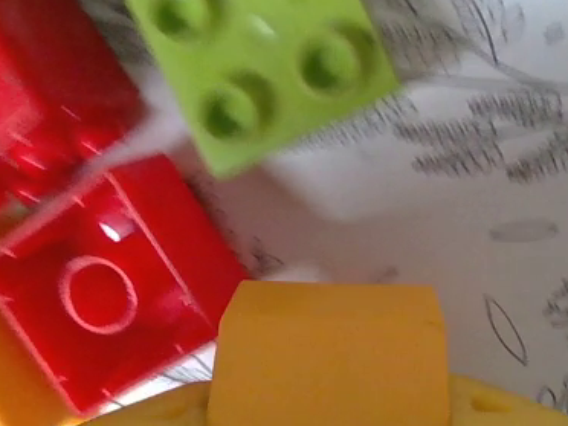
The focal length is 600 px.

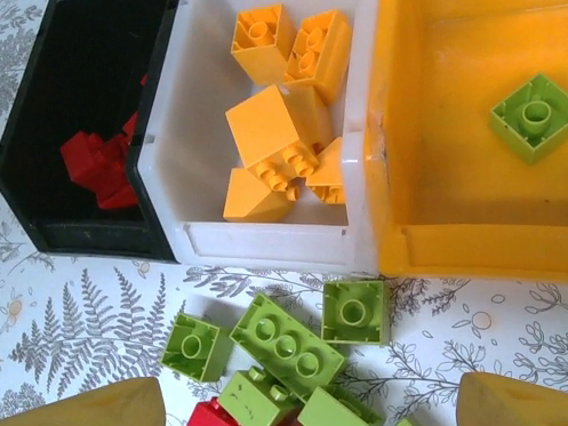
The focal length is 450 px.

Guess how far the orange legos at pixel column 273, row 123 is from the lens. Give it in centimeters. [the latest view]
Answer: 22.7cm
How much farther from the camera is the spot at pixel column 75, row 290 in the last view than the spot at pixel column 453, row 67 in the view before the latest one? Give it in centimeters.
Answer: 23.8cm
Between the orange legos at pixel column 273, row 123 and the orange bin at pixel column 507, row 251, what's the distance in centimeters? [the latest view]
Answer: 12.5cm
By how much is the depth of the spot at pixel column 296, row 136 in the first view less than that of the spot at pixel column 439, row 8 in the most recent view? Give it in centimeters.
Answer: 17.5cm
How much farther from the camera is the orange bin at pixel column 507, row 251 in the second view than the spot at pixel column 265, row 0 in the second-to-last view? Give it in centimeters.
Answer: 10.5cm
